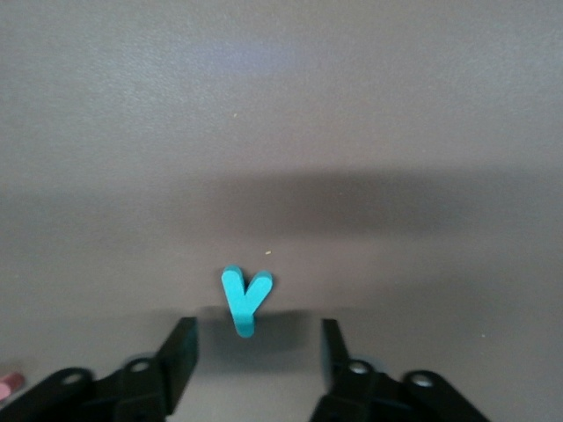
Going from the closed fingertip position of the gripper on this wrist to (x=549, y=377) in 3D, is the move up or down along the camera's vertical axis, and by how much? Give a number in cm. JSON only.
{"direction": "down", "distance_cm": 2.7}

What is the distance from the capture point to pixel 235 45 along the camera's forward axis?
144mm

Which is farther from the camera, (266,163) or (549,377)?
(549,377)

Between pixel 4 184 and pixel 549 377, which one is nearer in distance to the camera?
pixel 4 184

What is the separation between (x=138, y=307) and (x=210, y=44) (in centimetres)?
12.8

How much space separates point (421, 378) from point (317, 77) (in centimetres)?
12.1

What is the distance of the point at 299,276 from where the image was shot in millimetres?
165

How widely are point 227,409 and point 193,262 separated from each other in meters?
0.09

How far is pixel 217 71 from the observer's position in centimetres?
14.6

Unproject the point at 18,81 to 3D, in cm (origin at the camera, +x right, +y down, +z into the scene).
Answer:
(-11.6, -5.7, 14.7)

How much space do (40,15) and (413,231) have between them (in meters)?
0.19

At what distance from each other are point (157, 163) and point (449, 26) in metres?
0.14

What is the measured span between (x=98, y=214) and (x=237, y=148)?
2.88 inches

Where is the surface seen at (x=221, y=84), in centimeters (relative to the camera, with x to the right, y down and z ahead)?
(-2.7, -5.5, 14.7)

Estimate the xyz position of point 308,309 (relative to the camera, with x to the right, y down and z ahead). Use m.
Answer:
(0.012, 0.048, 0.169)

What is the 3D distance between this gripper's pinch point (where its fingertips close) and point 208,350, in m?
0.03

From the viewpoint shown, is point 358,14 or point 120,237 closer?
point 358,14

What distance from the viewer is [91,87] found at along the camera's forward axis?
0.15 metres

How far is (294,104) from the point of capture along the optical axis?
0.15 m

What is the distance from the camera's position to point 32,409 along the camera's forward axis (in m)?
0.09

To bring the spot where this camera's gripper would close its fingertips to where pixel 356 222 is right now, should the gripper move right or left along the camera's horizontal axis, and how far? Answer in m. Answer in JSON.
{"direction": "right", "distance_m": 0.045}

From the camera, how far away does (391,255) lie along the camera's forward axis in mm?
163

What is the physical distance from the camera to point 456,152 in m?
0.15

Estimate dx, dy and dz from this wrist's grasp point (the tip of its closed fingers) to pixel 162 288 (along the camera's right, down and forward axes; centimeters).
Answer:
(-4.9, -2.2, 0.3)

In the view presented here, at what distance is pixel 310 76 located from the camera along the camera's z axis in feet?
0.48
